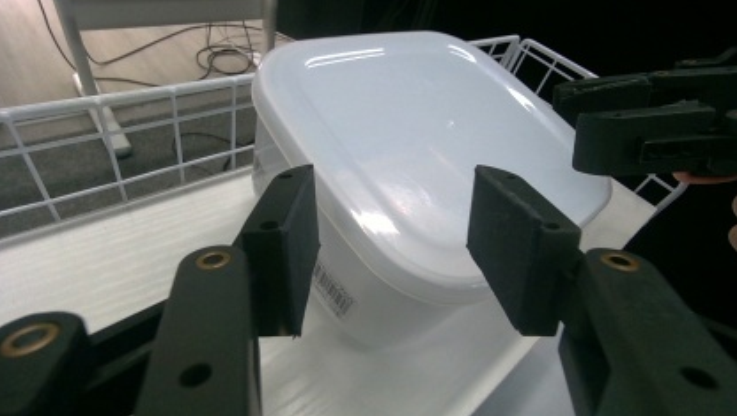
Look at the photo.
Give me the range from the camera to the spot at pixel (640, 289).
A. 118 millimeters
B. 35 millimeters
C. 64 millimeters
C. 64 millimeters

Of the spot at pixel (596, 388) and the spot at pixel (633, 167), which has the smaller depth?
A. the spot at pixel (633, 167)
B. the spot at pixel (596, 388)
B. the spot at pixel (596, 388)

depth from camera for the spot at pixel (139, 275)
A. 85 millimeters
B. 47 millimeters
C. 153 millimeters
C. 153 millimeters

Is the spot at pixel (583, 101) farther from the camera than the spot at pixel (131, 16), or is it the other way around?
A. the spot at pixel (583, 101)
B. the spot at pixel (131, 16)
B. the spot at pixel (131, 16)

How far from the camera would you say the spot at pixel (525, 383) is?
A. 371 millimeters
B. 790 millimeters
A. 371 millimeters

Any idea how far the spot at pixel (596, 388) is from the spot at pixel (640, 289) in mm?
18 millimeters

